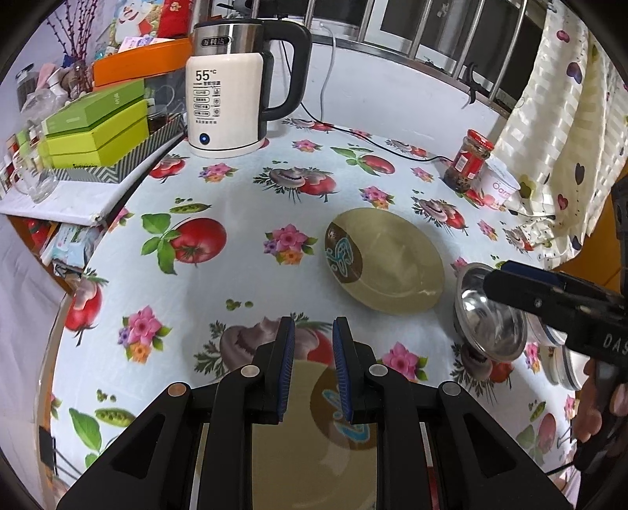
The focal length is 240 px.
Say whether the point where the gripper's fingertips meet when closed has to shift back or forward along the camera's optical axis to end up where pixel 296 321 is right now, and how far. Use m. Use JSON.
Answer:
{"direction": "forward", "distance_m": 0.084}

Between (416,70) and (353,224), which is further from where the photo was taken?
(416,70)

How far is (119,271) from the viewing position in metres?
0.204

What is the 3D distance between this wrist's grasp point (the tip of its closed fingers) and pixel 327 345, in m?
0.085

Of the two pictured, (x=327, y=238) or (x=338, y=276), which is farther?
(x=327, y=238)

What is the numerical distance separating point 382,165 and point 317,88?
1.028 feet

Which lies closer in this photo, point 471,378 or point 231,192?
point 471,378

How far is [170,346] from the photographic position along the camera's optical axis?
17.7 cm

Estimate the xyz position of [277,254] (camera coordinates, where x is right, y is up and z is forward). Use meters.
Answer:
(-0.037, 0.010, 0.254)

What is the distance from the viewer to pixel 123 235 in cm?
23.0

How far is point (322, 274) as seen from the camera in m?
0.248

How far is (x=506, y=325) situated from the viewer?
0.227 metres

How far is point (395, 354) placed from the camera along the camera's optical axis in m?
0.209

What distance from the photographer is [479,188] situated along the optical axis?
0.440 metres

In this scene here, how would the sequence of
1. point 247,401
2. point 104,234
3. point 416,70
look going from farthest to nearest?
point 416,70 → point 104,234 → point 247,401

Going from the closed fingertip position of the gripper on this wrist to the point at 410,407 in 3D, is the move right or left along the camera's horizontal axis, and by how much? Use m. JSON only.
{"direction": "right", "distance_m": 0.030}

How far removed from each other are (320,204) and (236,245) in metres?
0.126

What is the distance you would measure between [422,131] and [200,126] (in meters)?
0.591

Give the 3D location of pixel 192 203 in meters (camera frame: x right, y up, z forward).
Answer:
(-0.156, 0.079, 0.280)

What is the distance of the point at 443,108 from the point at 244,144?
56.3cm

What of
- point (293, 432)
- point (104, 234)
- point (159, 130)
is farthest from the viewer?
point (159, 130)

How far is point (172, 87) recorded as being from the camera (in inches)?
15.22

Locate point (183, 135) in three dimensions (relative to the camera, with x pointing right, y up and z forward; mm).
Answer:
(-278, 277, 414)

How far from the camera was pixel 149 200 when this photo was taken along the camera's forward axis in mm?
271

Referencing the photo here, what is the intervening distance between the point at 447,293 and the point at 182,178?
397 millimetres

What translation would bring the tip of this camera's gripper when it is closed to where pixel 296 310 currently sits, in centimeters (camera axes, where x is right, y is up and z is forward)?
(-1.4, -0.9, 9.0)

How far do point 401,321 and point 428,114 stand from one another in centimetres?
61.5
